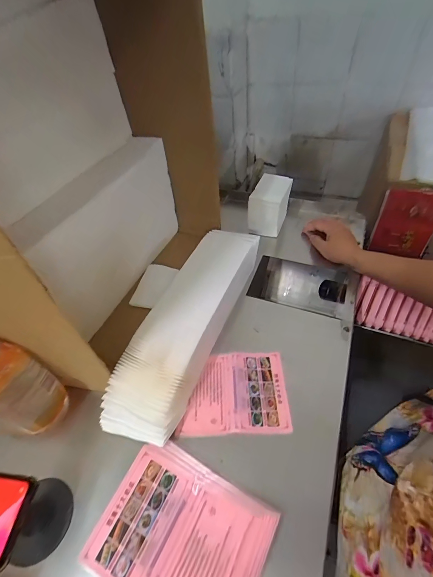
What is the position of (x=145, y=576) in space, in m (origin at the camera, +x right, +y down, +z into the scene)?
(-0.073, 0.298, 0.297)

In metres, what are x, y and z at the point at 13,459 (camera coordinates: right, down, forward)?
(-0.288, 0.243, 0.408)

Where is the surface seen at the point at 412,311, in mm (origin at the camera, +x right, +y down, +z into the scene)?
(389, 45, 572)

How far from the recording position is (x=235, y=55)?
3.079ft

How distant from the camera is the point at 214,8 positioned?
840 mm

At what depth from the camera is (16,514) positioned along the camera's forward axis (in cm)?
30.3

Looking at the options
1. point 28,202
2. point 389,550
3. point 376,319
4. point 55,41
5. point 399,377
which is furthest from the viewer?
point 399,377

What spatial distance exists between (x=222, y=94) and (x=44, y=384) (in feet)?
3.240

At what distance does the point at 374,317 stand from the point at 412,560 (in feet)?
1.414

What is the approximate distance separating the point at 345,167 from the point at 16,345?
1164 mm

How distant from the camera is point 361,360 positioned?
110.5 centimetres

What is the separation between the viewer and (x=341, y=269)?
1.913 feet

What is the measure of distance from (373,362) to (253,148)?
3.031 feet

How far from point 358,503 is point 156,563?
0.241m

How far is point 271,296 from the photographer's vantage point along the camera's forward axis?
2.453 feet

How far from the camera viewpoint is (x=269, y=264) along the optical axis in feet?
2.460

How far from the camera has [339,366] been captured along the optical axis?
0.830m

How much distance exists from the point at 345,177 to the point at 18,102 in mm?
1076

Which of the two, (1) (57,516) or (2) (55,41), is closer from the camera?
(1) (57,516)

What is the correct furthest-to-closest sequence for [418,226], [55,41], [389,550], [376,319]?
1. [418,226]
2. [376,319]
3. [55,41]
4. [389,550]

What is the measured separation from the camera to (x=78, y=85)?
498mm

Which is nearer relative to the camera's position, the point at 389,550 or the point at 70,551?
the point at 389,550

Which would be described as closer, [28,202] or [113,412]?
[113,412]
